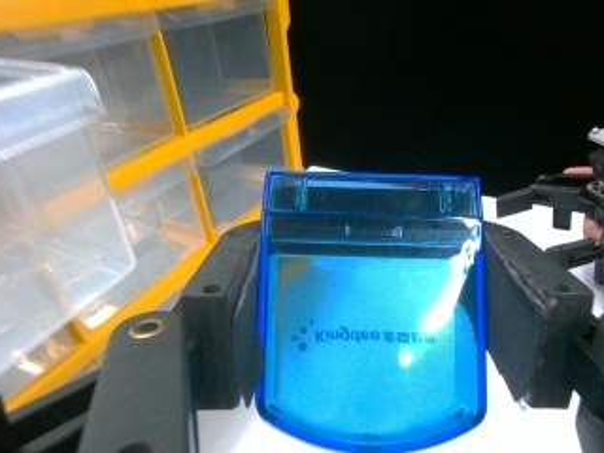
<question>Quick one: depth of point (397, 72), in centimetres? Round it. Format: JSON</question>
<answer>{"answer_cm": 71}</answer>
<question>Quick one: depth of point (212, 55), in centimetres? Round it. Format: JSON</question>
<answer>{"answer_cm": 31}</answer>
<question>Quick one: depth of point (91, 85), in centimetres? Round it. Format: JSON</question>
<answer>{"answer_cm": 13}</answer>
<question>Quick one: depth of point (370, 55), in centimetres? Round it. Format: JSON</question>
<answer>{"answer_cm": 71}</answer>
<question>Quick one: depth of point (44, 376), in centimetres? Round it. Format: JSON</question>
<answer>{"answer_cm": 25}</answer>
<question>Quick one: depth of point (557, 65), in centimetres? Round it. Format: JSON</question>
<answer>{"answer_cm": 57}</answer>
